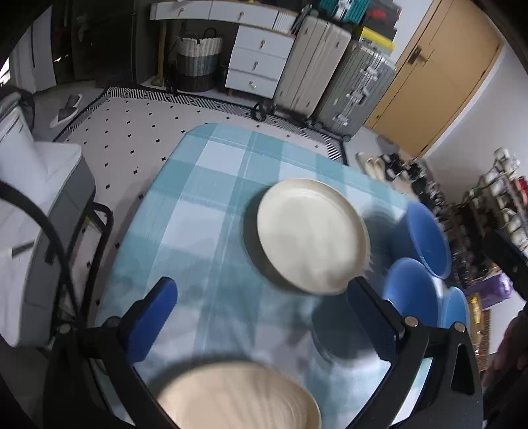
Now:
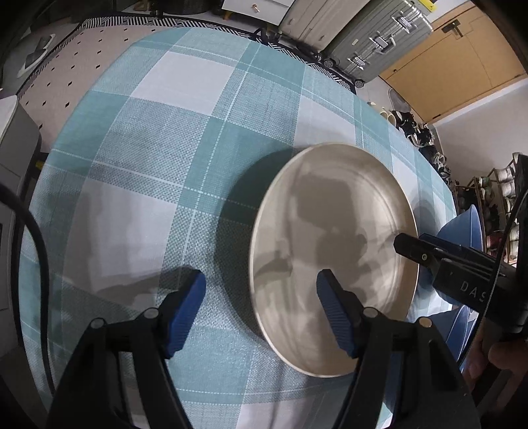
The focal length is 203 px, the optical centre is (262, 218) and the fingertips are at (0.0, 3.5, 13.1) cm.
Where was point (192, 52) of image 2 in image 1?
[222, 141]
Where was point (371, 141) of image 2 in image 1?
[328, 179]
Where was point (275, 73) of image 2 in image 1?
[266, 151]
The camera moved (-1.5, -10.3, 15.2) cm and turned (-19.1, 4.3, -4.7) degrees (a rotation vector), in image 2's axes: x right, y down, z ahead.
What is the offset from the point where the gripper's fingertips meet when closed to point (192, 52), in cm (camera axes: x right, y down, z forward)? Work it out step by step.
Match in image 1: (222, 141)
Lens distortion: too large to triangulate
Depth by eye ≈ 14.5 cm
Right of the camera ≈ -7.1 cm
Down from the camera ≈ -16.9 cm
Offset = (right, down, depth) - fingertips = (-7.1, -16.9, 14.5) - (0.0, 3.5, 13.1) = (-7.1, -20.4, 1.4) cm
Between the fingers? no
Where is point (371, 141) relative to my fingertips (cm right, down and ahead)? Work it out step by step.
Match in image 1: (328, 179)
Lens distortion: too large to triangulate
Depth by eye ≈ 21.2 cm
Right of the camera ≈ 13.5 cm
Down from the camera ≈ -9.6 cm
Offset = (right, down, depth) - fingertips = (13.5, -9.6, 21.2) - (0.0, 3.5, 13.1) = (13.5, -13.1, 8.1) cm
Between the fingers? no
